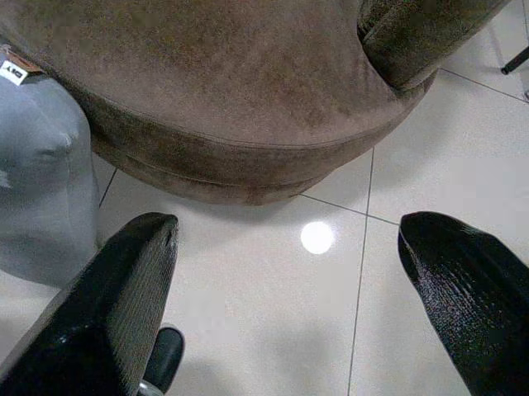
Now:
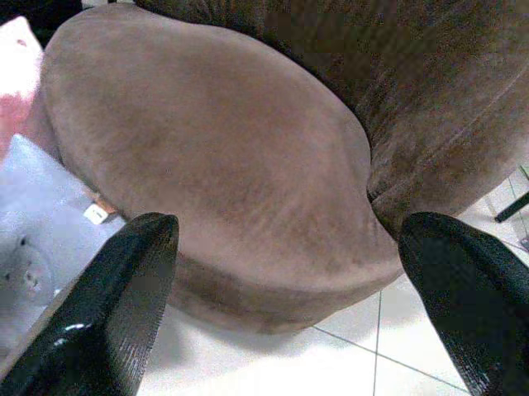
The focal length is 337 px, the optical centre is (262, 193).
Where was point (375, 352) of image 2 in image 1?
[366, 214]
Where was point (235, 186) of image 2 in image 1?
[189, 25]
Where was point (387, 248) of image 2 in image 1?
[379, 95]
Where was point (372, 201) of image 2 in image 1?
[363, 38]
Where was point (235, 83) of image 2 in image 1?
out of view
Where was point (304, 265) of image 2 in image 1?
[282, 118]
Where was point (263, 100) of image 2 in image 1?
out of view
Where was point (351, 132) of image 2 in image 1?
out of view
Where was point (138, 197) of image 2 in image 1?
[65, 48]
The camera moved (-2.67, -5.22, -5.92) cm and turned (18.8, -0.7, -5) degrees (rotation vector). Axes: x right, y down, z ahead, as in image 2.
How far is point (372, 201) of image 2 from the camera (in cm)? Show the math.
In image 1: (363, 38)
Lens distortion: small
Corrected for the turn = (363, 38) rotated by (-18.8, 0.7, 5) degrees = (366, 166)
Shift in y = 166 - 201 = -35 px
Pixels from centre = 166 - 193 = -27 px
Depth = (focal length × move down - pixels from centre × move ahead) / shift = (337 × (-5.22) - (-27) × (-5.92)) / (-35) = (-1759.14 - 159.84) / (-35) = -1918.98 / (-35) = 54.8 cm
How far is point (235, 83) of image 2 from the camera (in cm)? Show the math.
In image 1: out of view, so can't triangulate
Depth ≈ 59.3 cm
